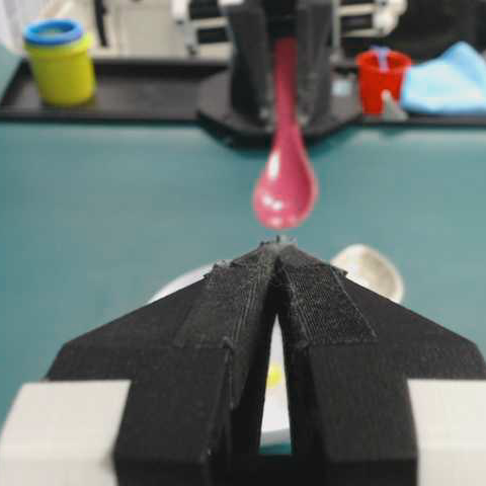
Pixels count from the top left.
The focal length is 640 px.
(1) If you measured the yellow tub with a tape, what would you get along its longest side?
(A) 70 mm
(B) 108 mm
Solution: B
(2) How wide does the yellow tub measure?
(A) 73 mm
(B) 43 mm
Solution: A
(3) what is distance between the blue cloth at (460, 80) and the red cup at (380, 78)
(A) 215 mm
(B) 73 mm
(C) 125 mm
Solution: C
